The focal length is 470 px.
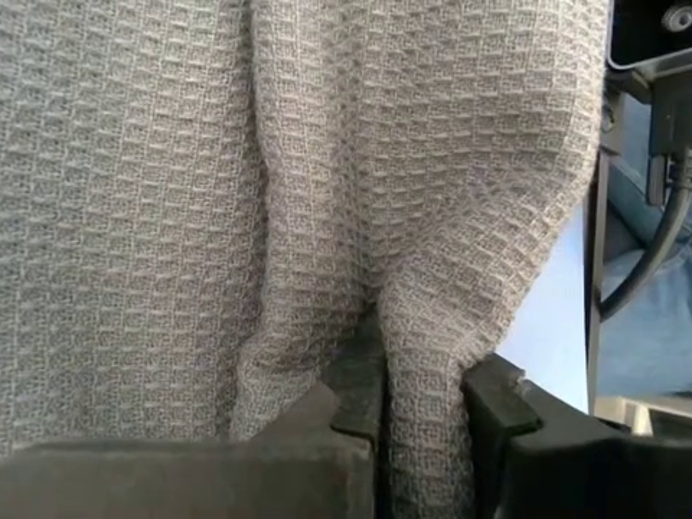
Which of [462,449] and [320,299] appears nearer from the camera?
[462,449]

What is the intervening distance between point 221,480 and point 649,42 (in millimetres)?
181

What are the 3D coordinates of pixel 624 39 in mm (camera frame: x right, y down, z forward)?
(95, -75, 156)

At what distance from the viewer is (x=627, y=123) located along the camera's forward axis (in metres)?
0.173

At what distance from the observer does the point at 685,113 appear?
0.150 m

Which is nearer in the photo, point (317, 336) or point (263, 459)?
point (263, 459)

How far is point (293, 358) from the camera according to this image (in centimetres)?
9.9

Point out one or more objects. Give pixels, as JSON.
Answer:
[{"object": "cable", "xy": [672, 228]}]

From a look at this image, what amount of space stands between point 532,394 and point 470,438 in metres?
0.011

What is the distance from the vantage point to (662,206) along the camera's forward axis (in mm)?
158

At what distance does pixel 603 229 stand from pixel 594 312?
31mm

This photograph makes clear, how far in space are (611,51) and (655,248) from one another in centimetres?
7.1

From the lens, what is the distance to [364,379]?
2.87 inches

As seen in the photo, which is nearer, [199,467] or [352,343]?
[199,467]

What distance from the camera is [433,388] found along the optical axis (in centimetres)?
7.4

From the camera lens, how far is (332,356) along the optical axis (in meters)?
0.105

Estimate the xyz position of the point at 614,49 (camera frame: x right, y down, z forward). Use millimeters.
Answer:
(93, -73, 159)

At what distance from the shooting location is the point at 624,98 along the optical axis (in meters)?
0.174
